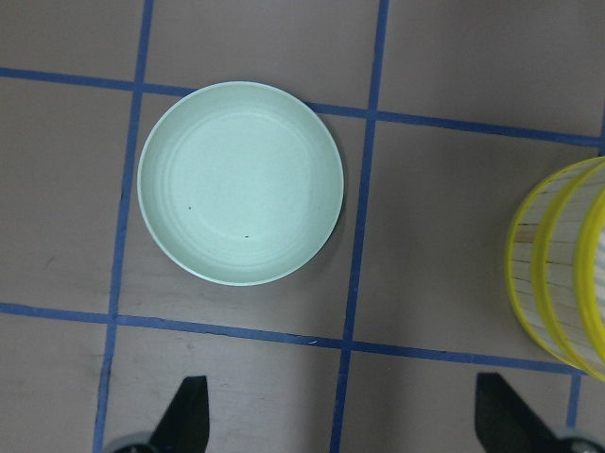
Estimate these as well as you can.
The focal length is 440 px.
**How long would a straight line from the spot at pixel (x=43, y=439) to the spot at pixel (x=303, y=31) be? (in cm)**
50.3

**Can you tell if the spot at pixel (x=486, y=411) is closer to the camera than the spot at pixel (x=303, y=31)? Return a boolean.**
True

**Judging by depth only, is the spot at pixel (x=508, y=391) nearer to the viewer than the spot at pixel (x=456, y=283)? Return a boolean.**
True

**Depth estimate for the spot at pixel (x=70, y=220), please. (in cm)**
45.2

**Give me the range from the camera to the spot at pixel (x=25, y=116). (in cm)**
45.2

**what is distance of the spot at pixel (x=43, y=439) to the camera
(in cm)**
45.1

